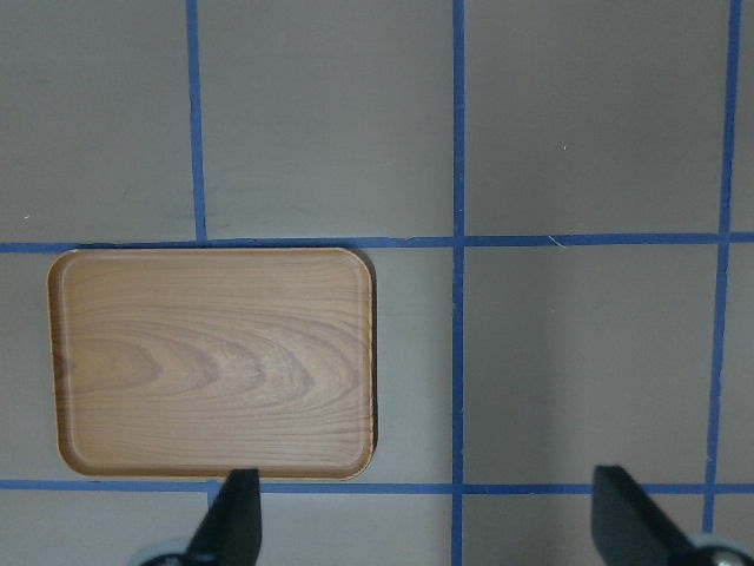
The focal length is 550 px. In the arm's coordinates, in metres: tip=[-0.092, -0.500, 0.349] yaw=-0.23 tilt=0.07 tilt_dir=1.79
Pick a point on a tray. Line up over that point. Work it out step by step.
Tray: pixel (205, 362)
Where the gripper would land: (408, 326)
Error right in the picture ≈ -0.197 m
Error up in the picture ≈ -0.033 m
Picture right, in the arm's axes = (cos(yaw), sin(yaw)) = (cos(-0.23), sin(-0.23)) = (0.974, -0.228)
Picture up, in the arm's axes = (-sin(yaw), cos(yaw)) = (0.228, 0.974)
Move = error right × picture right + error up × picture up = -0.197 × (0.974, -0.228) + (-0.033) × (0.228, 0.974) = (-0.199, 0.013) m
New position = tip + move = (-0.092, -0.500) + (-0.199, 0.013) = (-0.291, -0.487) m
Distance to move = √((-0.199)² + 0.013²) = 0.199 m
Already lined up (within 0.02 m)? 0.199 ≥ 0.02, so no
